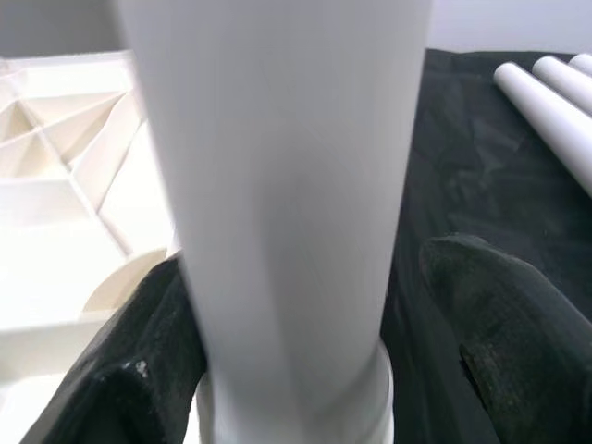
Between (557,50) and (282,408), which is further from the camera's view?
(557,50)

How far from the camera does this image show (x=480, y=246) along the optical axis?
0.078 meters

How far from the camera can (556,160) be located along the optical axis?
304mm

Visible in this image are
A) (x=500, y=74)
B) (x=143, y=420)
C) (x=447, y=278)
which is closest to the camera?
(x=143, y=420)

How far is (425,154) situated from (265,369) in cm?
28.6

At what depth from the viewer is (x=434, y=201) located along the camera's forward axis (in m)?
0.263

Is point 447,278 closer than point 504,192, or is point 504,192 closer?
point 447,278

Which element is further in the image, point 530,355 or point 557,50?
point 557,50

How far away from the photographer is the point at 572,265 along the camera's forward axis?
0.213 meters

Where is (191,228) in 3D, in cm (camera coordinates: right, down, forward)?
(-1.7, 0.2, 6.0)

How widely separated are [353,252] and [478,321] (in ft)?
0.105

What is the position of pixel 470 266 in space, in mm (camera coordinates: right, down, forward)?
(35, 10, 75)

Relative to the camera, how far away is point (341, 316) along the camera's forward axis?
0.063m

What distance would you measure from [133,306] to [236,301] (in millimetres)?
18

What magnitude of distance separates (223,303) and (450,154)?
29.7 centimetres

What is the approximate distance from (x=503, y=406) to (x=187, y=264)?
60 millimetres

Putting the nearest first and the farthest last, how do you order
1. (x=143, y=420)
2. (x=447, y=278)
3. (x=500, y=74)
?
1. (x=143, y=420)
2. (x=447, y=278)
3. (x=500, y=74)

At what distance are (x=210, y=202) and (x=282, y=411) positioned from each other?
43 mm

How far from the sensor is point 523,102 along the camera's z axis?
364mm

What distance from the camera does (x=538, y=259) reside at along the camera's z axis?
0.712 feet

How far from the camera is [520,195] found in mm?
266

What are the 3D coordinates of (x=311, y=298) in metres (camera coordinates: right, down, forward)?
(0.002, 0.013, 0.059)

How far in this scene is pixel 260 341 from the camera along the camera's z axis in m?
0.063
